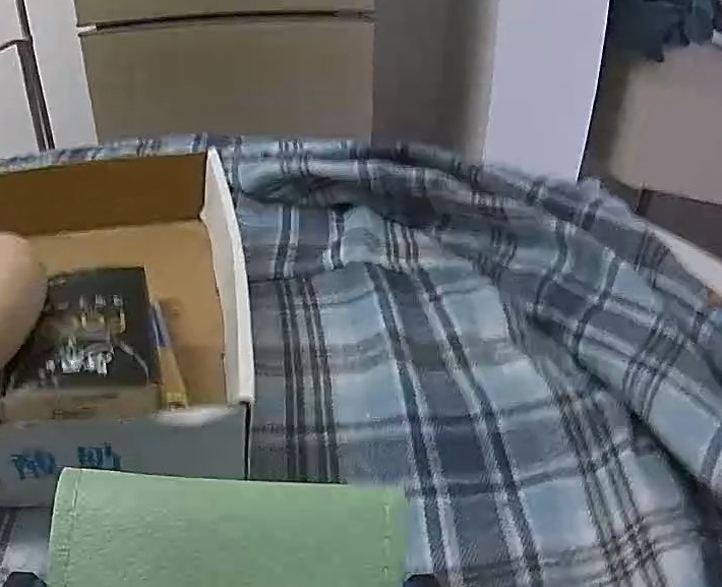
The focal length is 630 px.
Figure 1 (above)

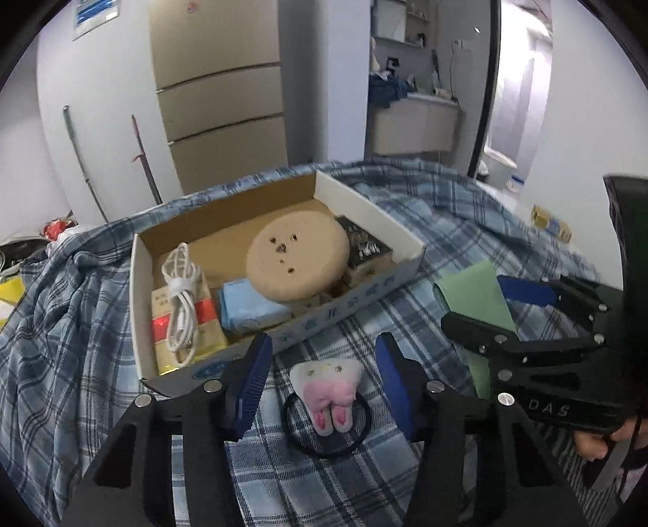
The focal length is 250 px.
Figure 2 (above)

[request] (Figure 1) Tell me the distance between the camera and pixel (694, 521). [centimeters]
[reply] 18.0
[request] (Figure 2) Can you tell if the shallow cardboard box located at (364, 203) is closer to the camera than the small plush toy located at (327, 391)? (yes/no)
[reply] no
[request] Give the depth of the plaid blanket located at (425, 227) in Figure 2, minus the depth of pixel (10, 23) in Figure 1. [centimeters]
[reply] -106.6
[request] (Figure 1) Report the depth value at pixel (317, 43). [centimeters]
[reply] 106.3
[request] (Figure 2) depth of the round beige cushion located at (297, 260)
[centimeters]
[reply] 17.9
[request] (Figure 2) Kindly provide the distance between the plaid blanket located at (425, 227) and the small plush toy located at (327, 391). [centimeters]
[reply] 23.5
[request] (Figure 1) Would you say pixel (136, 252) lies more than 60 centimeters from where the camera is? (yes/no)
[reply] no
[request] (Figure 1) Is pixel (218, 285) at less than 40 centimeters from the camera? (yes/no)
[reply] yes
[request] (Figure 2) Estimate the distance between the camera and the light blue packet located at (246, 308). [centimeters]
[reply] 17.3
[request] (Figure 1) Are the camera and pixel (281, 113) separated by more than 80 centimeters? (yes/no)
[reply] yes
